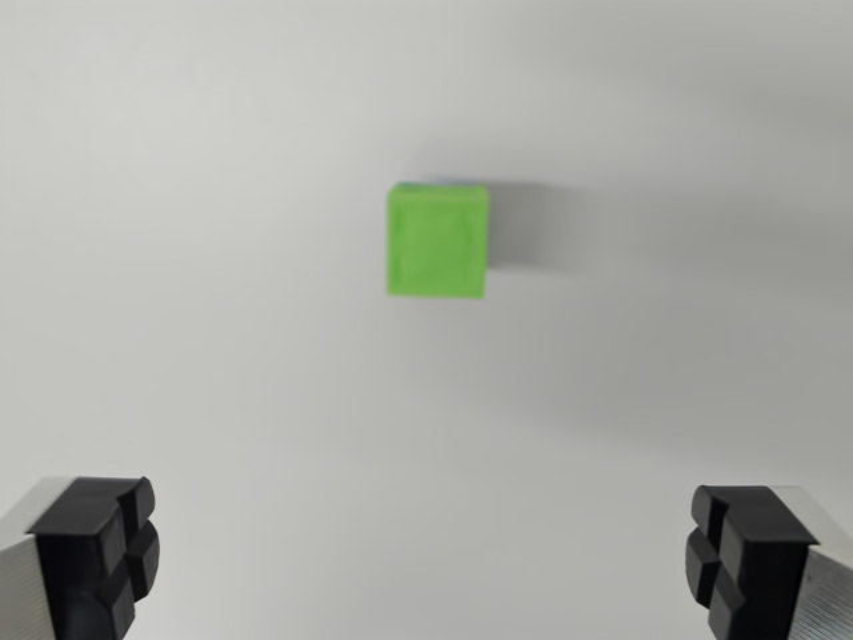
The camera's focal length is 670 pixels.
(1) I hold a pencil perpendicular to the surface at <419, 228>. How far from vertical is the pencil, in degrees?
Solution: 2
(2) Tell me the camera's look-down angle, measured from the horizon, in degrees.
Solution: 74
